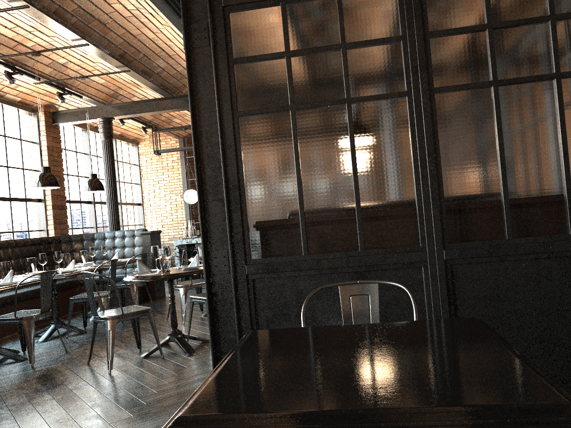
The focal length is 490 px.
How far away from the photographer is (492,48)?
8.51 ft

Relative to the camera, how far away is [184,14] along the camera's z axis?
2.82 metres

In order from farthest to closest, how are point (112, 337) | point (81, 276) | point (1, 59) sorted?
point (81, 276), point (1, 59), point (112, 337)

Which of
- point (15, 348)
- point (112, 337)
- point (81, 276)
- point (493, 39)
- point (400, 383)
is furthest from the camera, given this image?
point (81, 276)

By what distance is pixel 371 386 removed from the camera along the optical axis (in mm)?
1115

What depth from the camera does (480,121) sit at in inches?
103

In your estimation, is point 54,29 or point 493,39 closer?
point 493,39

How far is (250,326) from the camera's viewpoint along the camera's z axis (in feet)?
9.08

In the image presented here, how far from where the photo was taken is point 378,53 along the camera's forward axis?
2691mm

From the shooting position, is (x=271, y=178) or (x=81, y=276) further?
(x=81, y=276)

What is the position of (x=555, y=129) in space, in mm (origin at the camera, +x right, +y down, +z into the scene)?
(1400, -439, 2567)

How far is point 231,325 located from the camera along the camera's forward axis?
9.19 ft

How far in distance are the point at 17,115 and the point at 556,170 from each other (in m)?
8.54

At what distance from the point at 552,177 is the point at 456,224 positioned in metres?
0.54

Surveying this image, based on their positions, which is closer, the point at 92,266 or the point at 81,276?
the point at 92,266

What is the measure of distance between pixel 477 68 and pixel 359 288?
1.38m

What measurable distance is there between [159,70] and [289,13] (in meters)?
5.38

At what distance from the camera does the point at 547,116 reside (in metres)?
2.57

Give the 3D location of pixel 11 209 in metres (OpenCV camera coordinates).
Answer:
(-4.50, -0.08, 8.13)

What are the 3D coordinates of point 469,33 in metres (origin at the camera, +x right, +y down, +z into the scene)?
(0.98, -0.96, 2.62)

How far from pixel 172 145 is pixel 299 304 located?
10.8 metres

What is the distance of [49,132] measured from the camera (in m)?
9.00

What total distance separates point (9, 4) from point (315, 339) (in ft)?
17.1
